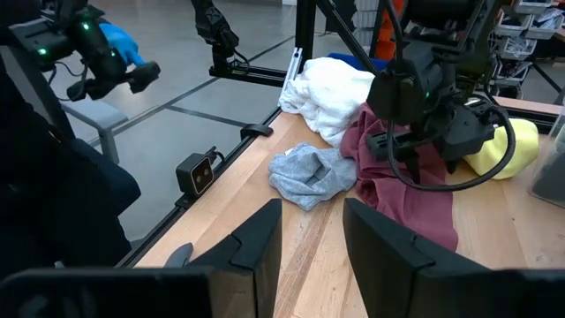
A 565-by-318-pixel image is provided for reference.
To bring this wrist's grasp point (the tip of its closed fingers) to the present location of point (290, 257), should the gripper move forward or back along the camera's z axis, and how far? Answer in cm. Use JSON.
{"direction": "forward", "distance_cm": 22.7}

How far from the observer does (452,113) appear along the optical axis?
339mm

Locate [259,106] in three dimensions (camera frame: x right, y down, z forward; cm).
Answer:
(-20.4, -47.6, 255.8)

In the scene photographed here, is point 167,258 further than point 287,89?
No

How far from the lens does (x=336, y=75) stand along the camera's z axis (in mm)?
564

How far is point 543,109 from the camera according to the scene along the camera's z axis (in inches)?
25.54

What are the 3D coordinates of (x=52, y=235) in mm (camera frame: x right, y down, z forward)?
(-524, 172, 641)

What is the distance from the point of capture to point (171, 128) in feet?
7.229

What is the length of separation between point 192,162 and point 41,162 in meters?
0.413

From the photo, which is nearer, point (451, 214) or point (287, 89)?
point (451, 214)

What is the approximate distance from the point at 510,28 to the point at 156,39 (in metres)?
4.274

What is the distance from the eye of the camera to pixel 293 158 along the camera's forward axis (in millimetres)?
436

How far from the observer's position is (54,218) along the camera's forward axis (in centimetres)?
63.4

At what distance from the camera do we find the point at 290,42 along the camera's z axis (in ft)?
13.310

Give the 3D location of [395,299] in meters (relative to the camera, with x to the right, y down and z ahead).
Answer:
(0.026, 0.033, 0.066)

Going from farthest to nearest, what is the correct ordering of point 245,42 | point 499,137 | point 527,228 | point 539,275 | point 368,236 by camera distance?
point 245,42 > point 499,137 > point 527,228 > point 368,236 > point 539,275

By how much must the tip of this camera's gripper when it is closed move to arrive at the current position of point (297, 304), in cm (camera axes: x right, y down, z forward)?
(0.4, 12.9, 18.1)

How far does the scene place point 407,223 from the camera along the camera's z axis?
34.9 cm

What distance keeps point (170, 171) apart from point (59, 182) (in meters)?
1.150

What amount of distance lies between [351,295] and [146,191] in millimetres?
1586

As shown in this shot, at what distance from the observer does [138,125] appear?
2233 millimetres

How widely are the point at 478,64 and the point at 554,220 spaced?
313 millimetres

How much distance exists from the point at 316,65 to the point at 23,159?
615 millimetres

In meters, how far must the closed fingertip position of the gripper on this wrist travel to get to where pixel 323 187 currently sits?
0.292

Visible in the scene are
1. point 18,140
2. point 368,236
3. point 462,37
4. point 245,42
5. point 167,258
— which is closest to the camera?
point 368,236

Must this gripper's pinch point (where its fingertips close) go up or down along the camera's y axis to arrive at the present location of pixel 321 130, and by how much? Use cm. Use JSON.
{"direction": "up", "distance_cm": 7.4}

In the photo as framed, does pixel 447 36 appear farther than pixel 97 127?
No
